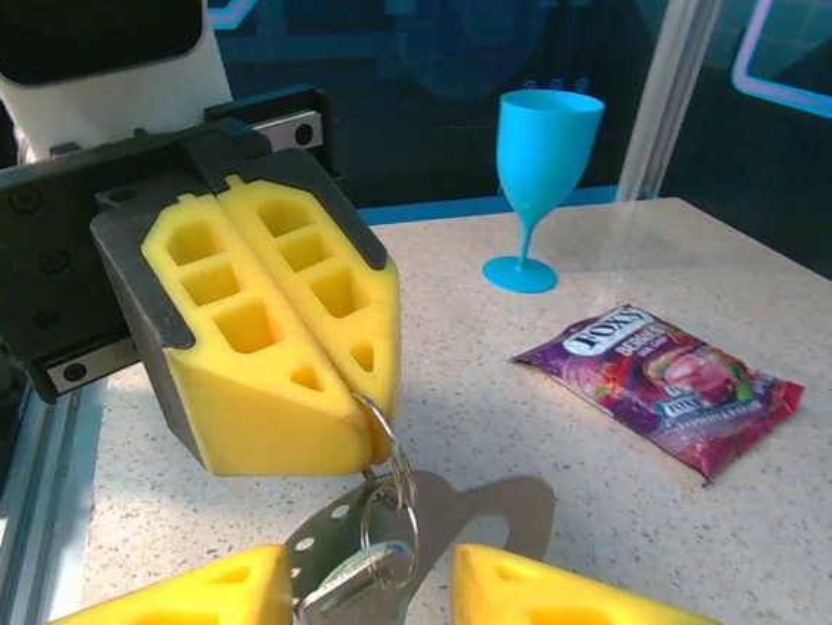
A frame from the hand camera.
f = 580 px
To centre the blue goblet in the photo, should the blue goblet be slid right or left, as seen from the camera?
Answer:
Left
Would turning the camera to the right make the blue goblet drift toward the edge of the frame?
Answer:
No
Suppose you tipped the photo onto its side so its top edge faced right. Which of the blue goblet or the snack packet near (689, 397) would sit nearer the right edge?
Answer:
The blue goblet
